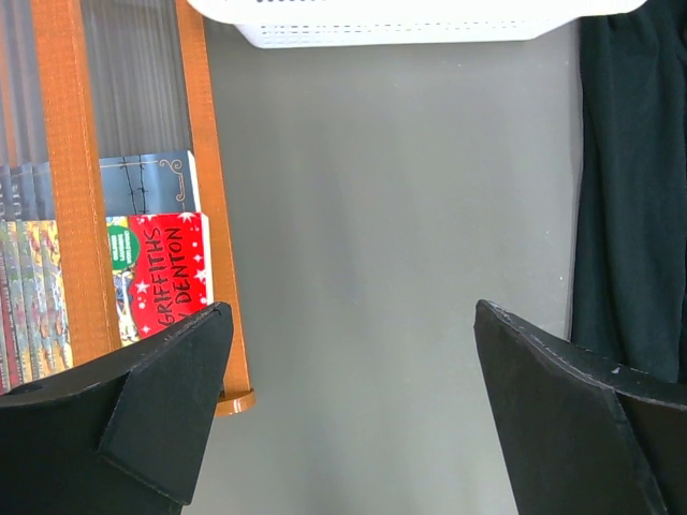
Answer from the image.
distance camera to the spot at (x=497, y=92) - 393 millimetres
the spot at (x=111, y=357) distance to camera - 95 millimetres
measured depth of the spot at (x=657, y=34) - 398 millimetres
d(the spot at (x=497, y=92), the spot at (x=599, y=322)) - 235 millimetres
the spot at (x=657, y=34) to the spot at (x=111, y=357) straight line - 520 millimetres
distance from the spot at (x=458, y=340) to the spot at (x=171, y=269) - 249 millimetres
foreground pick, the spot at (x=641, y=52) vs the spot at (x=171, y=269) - the spot at (x=171, y=269)
